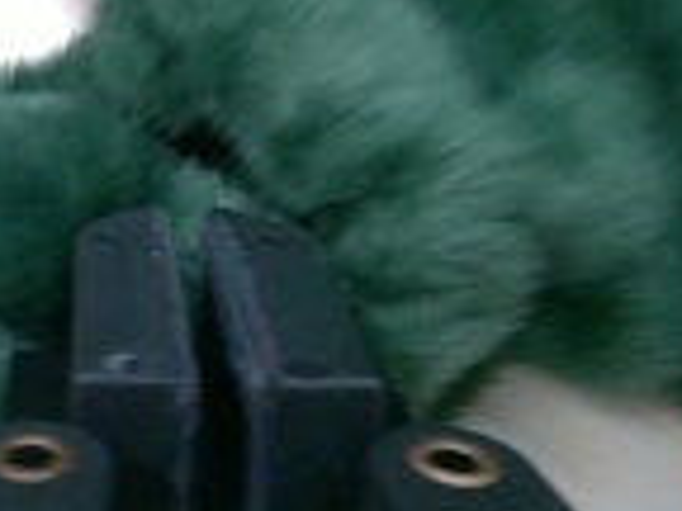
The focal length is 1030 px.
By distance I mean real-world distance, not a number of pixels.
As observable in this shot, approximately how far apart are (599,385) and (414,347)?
0.179ft

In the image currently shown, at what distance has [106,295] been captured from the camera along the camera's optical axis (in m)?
0.084

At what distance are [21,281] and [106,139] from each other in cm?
2.0

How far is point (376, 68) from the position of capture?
0.322 feet

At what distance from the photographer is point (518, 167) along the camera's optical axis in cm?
9.8

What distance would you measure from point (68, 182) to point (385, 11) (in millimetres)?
38

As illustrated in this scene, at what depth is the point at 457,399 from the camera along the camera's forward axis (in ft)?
0.448

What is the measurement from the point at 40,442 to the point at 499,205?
48mm

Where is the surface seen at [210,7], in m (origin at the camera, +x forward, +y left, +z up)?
(0.101, 0.013, 0.025)

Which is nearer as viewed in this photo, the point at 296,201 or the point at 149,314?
the point at 149,314

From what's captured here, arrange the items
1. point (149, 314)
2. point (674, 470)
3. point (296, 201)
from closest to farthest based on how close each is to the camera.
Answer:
point (149, 314) → point (296, 201) → point (674, 470)

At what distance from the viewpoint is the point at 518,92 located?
0.103m

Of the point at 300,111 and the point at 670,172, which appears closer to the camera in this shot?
the point at 300,111

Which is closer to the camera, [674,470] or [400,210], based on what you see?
[400,210]

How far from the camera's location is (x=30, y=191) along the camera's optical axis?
0.352 ft

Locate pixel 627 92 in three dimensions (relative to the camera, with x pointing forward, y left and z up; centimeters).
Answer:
(12.3, -3.0, 1.8)

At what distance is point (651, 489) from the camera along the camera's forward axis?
0.141m

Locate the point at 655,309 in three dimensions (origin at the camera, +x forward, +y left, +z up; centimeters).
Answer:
(12.8, -3.4, -0.6)

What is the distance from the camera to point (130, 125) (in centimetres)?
11.6

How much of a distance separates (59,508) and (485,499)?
1.05 inches

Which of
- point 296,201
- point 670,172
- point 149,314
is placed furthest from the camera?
point 670,172

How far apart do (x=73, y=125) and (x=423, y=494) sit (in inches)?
2.49

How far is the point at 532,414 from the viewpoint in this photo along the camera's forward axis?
5.65 inches
